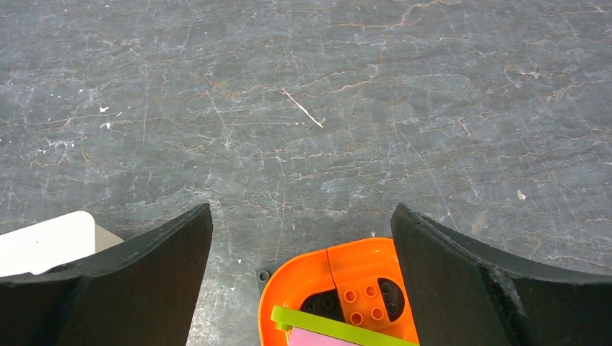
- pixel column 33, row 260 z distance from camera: 9 in.
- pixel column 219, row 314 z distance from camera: 10 in.
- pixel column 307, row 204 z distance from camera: 12 in.
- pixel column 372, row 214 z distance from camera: 11 in.
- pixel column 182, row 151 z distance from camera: 13 in.
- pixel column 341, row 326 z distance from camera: 8 in.
